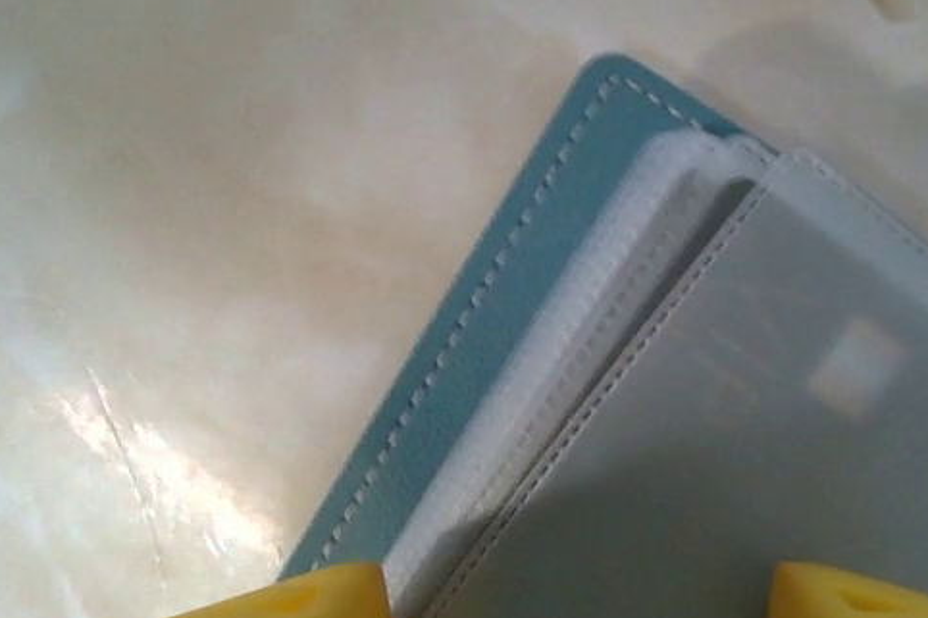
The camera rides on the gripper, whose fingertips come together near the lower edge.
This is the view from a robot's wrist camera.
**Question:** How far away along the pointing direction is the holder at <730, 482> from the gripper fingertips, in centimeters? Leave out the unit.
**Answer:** 0.5

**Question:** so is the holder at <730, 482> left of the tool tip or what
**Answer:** nope

